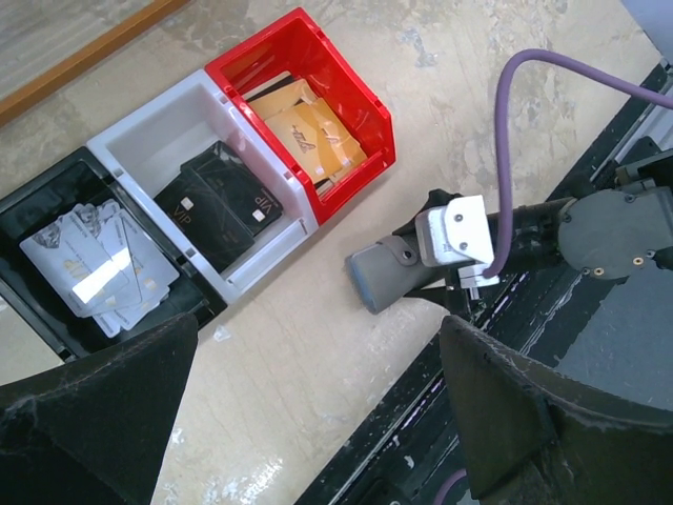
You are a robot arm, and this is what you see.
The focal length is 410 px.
[INFO] sensor-to-pixel (412,243) distance: 17.3 inches
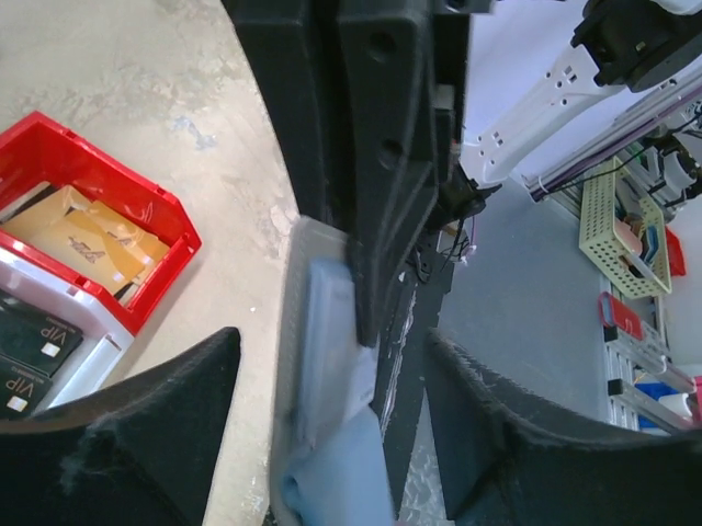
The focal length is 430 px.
[INFO] sensor-to-pixel (531,445) distance: 2.4 inches
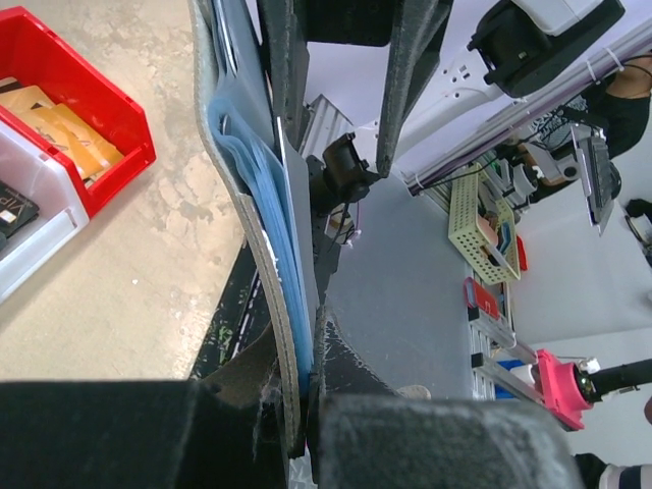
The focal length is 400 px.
[INFO] sensor-to-pixel (334,112) distance: 34.2 inches
